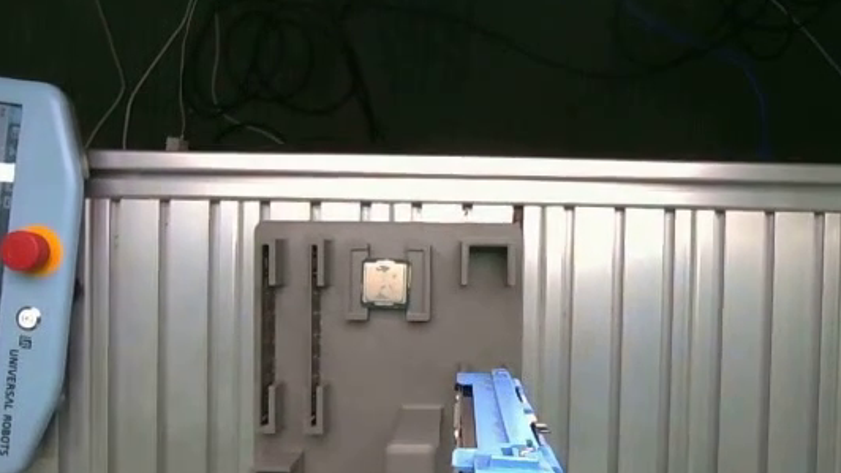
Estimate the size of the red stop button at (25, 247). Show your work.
Actual size ≈ 2.9 cm
Endpoints: (25, 231), (25, 272)
Apparent size = 272 - 231 = 41 px
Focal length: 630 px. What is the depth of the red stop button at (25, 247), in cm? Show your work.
Distance from the camera = focal length * actual size / apparent size = 630 * 2.9 / 41 = 44.6 cm
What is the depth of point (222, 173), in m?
0.49
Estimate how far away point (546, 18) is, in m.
1.31
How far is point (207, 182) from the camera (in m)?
0.49
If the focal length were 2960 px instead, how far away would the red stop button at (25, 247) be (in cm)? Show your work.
Distance from the camera = focal length * actual size / apparent size = 2960 * 2.9 / 41 = 209.4 cm
